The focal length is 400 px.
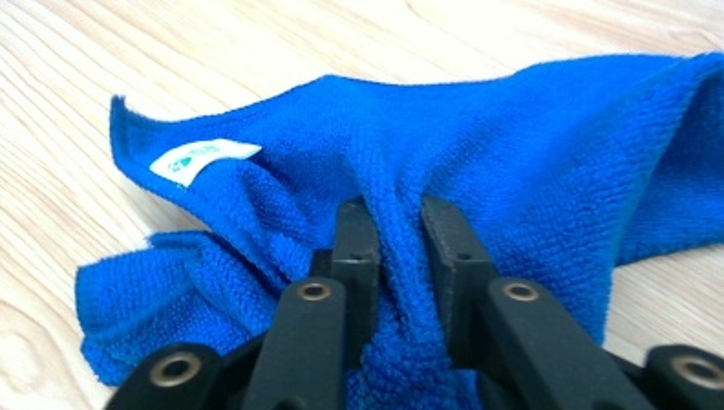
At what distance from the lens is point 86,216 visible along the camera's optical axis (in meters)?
0.159

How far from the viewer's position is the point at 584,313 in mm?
89

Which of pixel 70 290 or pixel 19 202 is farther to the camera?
pixel 19 202

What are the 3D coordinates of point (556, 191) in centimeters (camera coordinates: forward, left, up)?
(9.9, -4.8, 0.3)

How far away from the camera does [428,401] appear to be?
8.2cm

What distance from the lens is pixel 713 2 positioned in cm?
20.2

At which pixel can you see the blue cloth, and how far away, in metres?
(485, 156), 0.134 metres

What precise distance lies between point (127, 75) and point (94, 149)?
47 millimetres

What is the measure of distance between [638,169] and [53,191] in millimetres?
209

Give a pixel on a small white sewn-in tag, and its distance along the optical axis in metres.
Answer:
[202,158], 0.137 metres

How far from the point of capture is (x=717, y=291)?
129 mm

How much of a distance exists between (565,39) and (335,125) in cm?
14.1

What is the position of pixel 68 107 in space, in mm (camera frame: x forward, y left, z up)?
(192, 143, 48)

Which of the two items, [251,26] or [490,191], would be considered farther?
[251,26]

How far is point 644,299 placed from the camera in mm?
129

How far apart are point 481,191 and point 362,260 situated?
0.061 meters

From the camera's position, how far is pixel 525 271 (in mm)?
94

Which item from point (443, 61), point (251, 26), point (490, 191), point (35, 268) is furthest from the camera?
point (251, 26)

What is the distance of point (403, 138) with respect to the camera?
0.455 ft
